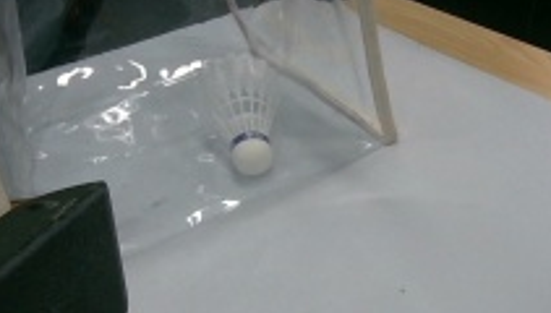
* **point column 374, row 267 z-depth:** 29.5 cm.
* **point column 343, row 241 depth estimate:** 31.6 cm.
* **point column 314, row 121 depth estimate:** 42.7 cm.
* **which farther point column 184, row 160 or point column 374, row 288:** Point column 184, row 160.
